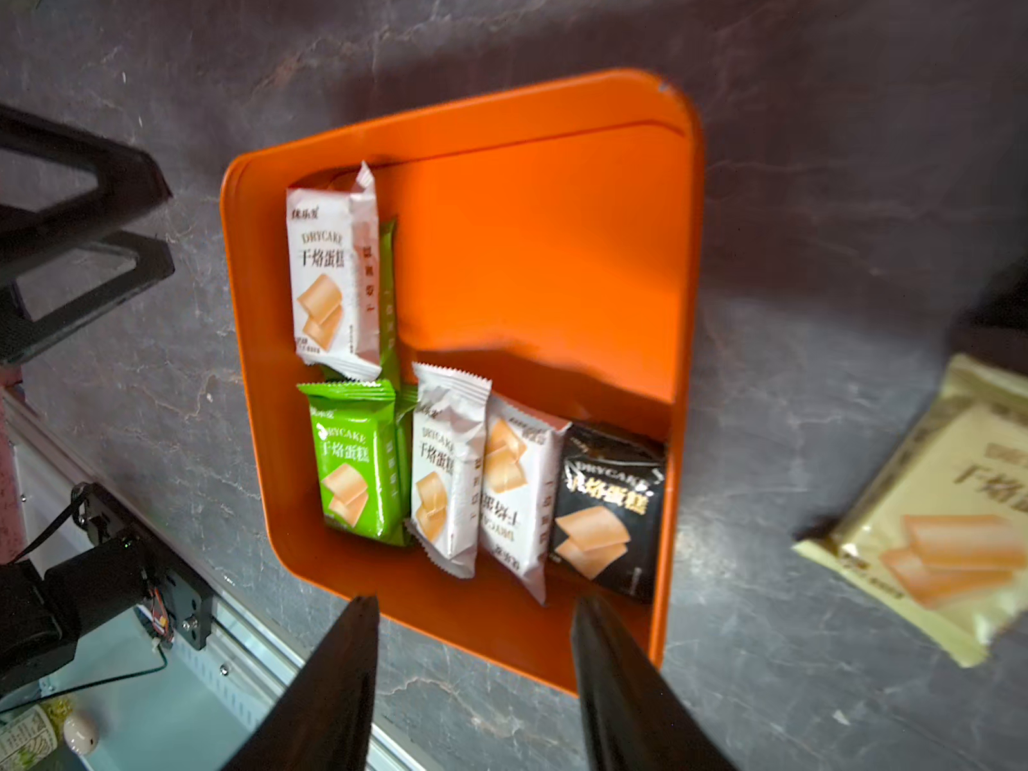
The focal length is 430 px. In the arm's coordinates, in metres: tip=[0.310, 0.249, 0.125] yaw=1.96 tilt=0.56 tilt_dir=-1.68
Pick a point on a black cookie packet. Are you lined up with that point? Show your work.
Black cookie packet: pixel (613, 464)
Where the gripper would land: (585, 469)
Gap right in the image ≈ 0.010 m
Gap up in the image ≈ 0.003 m
Image right, in the arm's axes = (cos(yaw), sin(yaw)) = (cos(1.96), sin(1.96)) = (-0.379, 0.925)
Image up, in the arm's axes = (-sin(yaw), cos(yaw)) = (-0.925, -0.379)
Move = gap right × image right + gap up × image up = 0.010 × (-0.379, 0.925) + 0.003 × (-0.925, -0.379) = (-0.007, 0.008) m
New position = tip + move = (0.310, 0.249) + (-0.007, 0.008) = (0.303, 0.257) m
Distance to move = √((-0.007)² + 0.008²) = 0.011 m
Lined up (within 0.02 m)? 0.011 < 0.02, so yes
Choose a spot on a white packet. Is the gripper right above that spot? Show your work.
White packet: pixel (330, 220)
Where the gripper would land: (585, 469)
Gap right in the image ≈ -0.116 m
Gap up in the image ≈ 0.093 m
Image right, in the arm's axes = (cos(yaw), sin(yaw)) = (cos(1.96), sin(1.96)) = (-0.379, 0.925)
Image up, in the arm's axes = (-sin(yaw), cos(yaw)) = (-0.925, -0.379)
Move = gap right × image right + gap up × image up = -0.116 × (-0.379, 0.925) + 0.093 × (-0.925, -0.379) = (-0.042, -0.143) m
New position = tip + move = (0.310, 0.249) + (-0.042, -0.143) = (0.268, 0.106) m
Distance to move = √((-0.042)² + (-0.143)²) = 0.149 m
Lined up (within 0.02 m)? 0.149 ≥ 0.02, so no
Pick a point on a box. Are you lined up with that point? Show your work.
Box: pixel (540, 186)
Where the gripper would land: (585, 469)
Gap right in the image ≈ -0.028 m
Gap up in the image ≈ 0.105 m
Image right, in the arm's axes = (cos(yaw), sin(yaw)) = (cos(1.96), sin(1.96)) = (-0.379, 0.925)
Image up, in the arm's axes = (-sin(yaw), cos(yaw)) = (-0.925, -0.379)
Move = gap right × image right + gap up × image up = -0.028 × (-0.379, 0.925) + 0.105 × (-0.925, -0.379) = (-0.087, -0.066) m
New position = tip + move = (0.310, 0.249) + (-0.087, -0.066) = (0.223, 0.183) m
Distance to move = √((-0.087)² + (-0.066)²) = 0.109 m
Lined up (within 0.02 m)? 0.109 ≥ 0.02, so no
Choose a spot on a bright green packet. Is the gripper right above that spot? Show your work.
Bright green packet: pixel (351, 408)
Where the gripper would land: (585, 469)
Gap right in the image ≈ -0.113 m
Gap up in the image ≈ 0.011 m
Image right, in the arm's axes = (cos(yaw), sin(yaw)) = (cos(1.96), sin(1.96)) = (-0.379, 0.925)
Image up, in the arm's axes = (-sin(yaw), cos(yaw)) = (-0.925, -0.379)
Move = gap right × image right + gap up × image up = -0.113 × (-0.379, 0.925) + 0.011 × (-0.925, -0.379) = (0.033, -0.109) m
New position = tip + move = (0.310, 0.249) + (0.033, -0.109) = (0.343, 0.140) m
Distance to move = √(0.033² + (-0.109)²) = 0.114 m
Lined up (within 0.02 m)? 0.114 ≥ 0.02, so no
